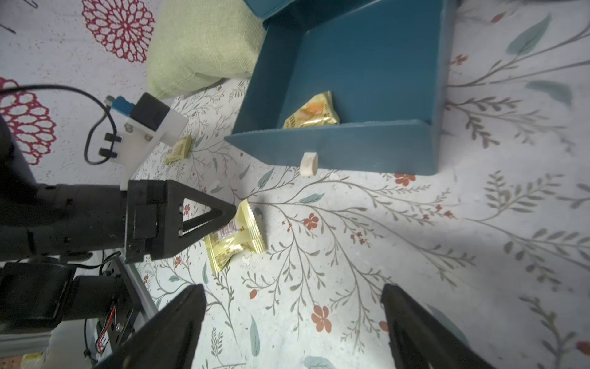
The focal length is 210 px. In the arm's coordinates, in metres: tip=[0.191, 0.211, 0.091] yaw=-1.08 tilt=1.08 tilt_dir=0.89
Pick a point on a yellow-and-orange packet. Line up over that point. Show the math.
Yellow-and-orange packet: at (314, 115)
Going straight down, the gripper lands at: (359, 299)
Offset right in the image ~ -0.012 m
Offset up in the image ~ 0.155 m
Image right, in the arm's axes = (cos(yaw), sin(yaw)) = (cos(-1.08), sin(-1.08)) = (0.471, -0.882)
Image up, in the arm's axes = (-sin(yaw), cos(yaw)) = (0.882, 0.471)
Move = offset right * image right + offset up * image up = -0.012 * (0.471, -0.882) + 0.155 * (0.882, 0.471) = (0.131, 0.084) m
New position = tip + move = (0.191, 0.211) + (0.131, 0.084) = (0.322, 0.295) m
Length of the move = sqrt(0.131**2 + 0.084**2) = 0.156 m
Already lined up (within 0.02 m)? 0.156 >= 0.02, so no
